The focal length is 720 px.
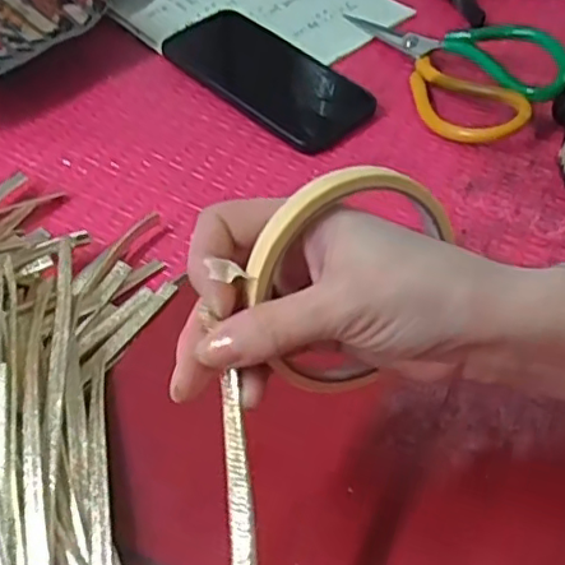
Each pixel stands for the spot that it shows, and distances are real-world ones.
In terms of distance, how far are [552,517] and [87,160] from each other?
0.359 meters

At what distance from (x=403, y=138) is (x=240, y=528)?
33.4cm

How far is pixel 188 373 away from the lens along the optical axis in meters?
0.244

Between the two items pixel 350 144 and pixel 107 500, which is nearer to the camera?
pixel 107 500

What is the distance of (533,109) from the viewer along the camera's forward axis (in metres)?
0.506

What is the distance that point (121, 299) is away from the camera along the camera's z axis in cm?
40.8

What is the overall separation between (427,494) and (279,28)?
0.411 m

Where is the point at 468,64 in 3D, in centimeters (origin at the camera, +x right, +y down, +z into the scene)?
(13.6, -15.9, 52.9)

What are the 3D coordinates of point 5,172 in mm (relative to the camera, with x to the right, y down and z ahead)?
(-184, -73, 482)

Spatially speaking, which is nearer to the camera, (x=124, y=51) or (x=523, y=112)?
(x=523, y=112)

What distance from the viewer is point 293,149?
0.494 m

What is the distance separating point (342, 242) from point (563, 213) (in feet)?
0.866

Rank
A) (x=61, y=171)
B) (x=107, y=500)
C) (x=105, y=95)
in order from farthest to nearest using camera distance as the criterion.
(x=105, y=95) > (x=61, y=171) > (x=107, y=500)

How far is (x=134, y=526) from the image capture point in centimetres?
30.1

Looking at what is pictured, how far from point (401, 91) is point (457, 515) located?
0.333 meters

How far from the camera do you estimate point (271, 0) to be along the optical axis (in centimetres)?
61.7

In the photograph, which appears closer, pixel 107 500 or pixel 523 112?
pixel 107 500

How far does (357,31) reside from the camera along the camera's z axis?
1.939 ft

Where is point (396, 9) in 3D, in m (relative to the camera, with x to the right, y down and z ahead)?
(0.097, -0.234, 0.624)

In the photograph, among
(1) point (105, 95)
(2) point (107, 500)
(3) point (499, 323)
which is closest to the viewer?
(3) point (499, 323)

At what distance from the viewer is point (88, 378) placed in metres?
0.356

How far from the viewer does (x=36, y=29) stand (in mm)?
520

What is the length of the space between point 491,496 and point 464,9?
1.476 feet
